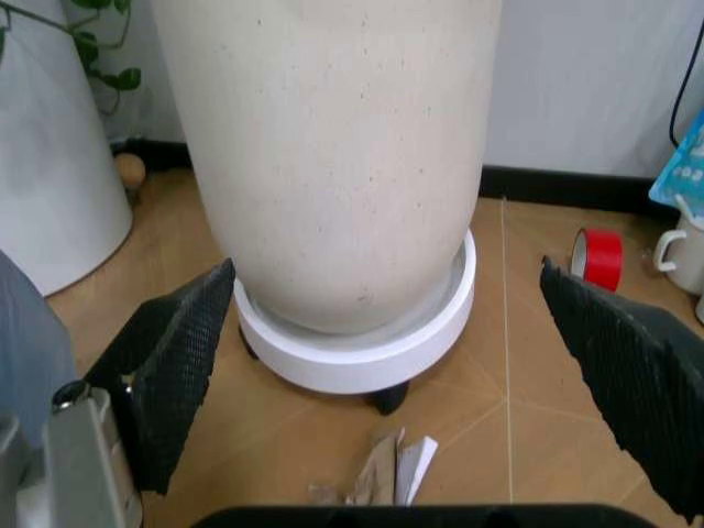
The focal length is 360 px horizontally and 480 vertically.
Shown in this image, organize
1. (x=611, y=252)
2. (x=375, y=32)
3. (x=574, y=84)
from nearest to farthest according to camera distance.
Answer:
(x=375, y=32), (x=611, y=252), (x=574, y=84)

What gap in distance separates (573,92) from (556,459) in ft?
1.779

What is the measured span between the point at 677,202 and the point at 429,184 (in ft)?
1.703

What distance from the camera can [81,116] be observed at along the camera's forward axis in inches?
28.53

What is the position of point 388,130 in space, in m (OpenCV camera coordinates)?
(0.035, -0.091, 0.312)

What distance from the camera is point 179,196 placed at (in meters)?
0.980

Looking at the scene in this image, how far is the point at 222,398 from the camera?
0.546m

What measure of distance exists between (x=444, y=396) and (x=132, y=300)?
24.12 inches

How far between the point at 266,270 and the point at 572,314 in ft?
1.128

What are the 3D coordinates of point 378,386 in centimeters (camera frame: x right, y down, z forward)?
(3.8, 11.2, 45.6)

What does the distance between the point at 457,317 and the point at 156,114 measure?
99.0 centimetres

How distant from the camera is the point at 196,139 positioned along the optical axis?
37.9 centimetres

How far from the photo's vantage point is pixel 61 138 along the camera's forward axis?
0.683 m

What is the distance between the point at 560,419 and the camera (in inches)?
18.90

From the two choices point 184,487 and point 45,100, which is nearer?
point 184,487

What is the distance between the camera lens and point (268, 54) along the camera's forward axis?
0.283m

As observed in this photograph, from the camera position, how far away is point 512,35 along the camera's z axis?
26.79 inches

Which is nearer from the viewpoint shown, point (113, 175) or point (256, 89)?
point (256, 89)

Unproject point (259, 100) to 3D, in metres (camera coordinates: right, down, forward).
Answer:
(-0.077, -0.108, 0.304)

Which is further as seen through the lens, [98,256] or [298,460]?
[98,256]

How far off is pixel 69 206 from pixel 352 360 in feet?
2.166

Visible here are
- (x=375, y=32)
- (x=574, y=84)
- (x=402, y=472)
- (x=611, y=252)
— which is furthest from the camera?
(x=574, y=84)

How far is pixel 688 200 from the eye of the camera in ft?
1.884
